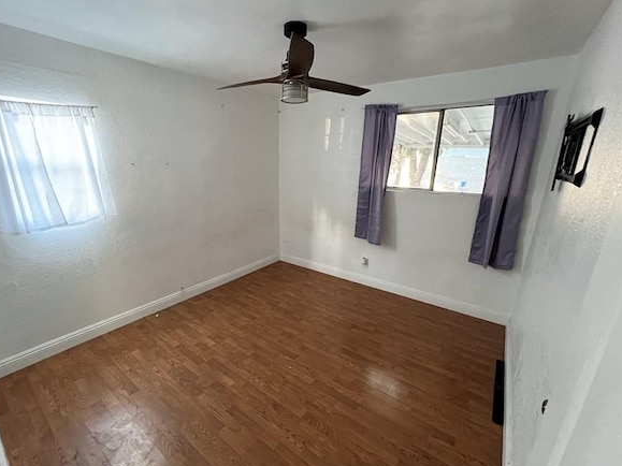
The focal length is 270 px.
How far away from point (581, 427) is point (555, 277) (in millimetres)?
918

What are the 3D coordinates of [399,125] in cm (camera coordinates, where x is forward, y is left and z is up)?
(312, -97, 120)

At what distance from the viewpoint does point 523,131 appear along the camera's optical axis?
2.43 metres

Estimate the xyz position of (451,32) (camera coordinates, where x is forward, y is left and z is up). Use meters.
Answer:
(1.87, -0.92, 1.31)

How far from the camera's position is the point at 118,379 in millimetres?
1932

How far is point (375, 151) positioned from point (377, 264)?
1.36m

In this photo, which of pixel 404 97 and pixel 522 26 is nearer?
pixel 522 26

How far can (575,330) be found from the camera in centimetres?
88

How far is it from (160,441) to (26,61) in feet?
8.62

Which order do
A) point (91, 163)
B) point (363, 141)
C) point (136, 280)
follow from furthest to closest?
point (363, 141)
point (136, 280)
point (91, 163)

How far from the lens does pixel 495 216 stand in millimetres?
2604

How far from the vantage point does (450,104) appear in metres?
2.76

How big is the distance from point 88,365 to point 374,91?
374 centimetres

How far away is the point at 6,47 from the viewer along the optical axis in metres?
1.74

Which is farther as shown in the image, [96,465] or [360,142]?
[360,142]

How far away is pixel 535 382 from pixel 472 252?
175cm

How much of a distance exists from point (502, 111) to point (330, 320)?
2469 millimetres

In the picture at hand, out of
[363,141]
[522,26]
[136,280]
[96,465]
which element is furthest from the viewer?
[363,141]

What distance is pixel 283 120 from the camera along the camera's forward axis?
3.83m

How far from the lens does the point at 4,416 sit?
1.59m

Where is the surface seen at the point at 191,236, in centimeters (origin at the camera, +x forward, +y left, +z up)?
(307, 137, -5)

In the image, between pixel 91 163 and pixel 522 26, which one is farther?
pixel 91 163

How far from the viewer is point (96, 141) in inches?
85.8
